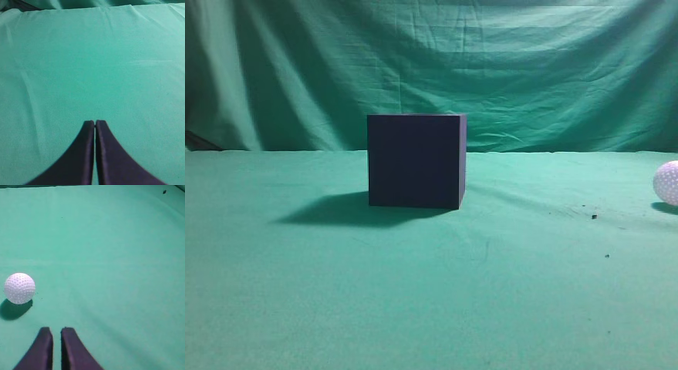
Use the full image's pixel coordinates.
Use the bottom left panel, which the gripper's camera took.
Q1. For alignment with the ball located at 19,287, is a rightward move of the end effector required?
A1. nope

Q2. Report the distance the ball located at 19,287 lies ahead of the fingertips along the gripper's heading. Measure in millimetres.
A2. 172

